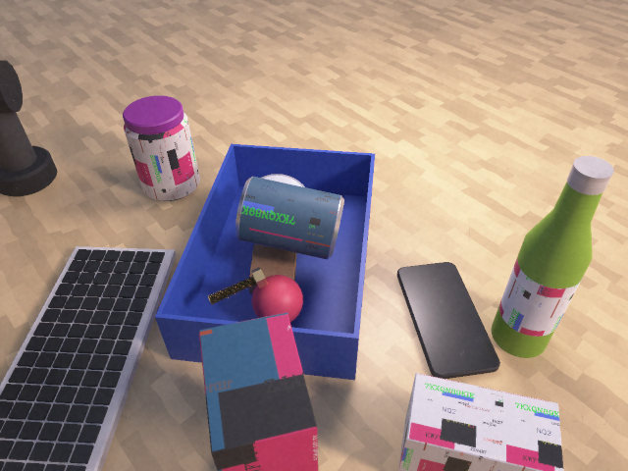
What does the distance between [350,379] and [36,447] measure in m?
0.303

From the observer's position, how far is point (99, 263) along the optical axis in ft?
2.115

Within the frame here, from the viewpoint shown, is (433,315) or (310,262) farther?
(310,262)

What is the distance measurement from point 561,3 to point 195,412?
4.188 ft

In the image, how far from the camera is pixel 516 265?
0.506 m

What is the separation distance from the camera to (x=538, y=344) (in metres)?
0.542

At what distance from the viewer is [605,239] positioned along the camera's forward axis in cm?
68.4

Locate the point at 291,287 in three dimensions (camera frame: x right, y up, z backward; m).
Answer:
(-0.024, -0.057, -0.563)

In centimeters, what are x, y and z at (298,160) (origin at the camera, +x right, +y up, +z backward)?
(-2.1, 10.4, -72.2)

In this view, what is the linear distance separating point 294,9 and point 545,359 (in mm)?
1026

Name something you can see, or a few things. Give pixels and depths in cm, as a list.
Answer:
- bottle (550, 263): 46.3 cm
- can (288, 217): 55.2 cm

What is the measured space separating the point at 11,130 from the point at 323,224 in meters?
0.476

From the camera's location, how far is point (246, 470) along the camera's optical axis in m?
0.344

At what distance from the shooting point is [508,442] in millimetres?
411

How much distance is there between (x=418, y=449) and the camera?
42.2 cm

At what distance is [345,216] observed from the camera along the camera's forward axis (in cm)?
72.0

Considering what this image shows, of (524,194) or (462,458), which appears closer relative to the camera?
(462,458)
